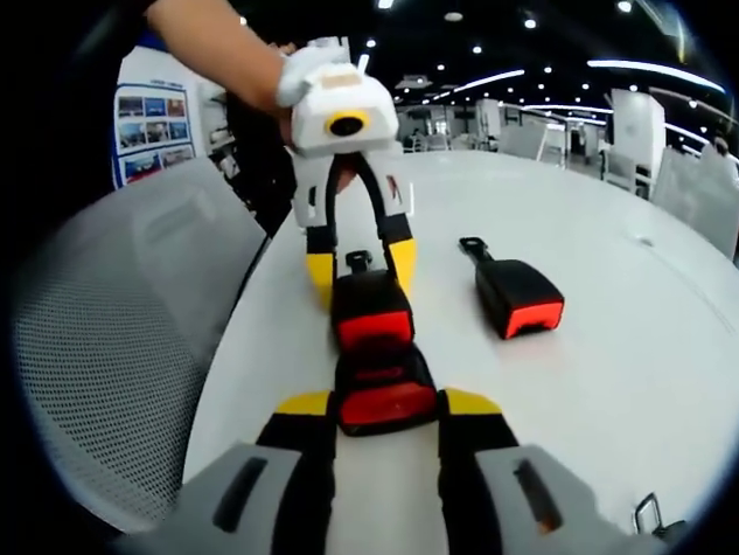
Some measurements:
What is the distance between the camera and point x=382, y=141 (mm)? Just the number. 156
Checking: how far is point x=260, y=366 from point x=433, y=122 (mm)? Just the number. 6187
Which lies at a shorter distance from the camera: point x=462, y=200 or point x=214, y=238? point x=214, y=238
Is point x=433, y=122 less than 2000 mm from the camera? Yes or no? No.
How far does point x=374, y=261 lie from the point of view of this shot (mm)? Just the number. 259
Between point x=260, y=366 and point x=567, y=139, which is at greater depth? point x=567, y=139
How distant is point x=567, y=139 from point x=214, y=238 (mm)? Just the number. 6719
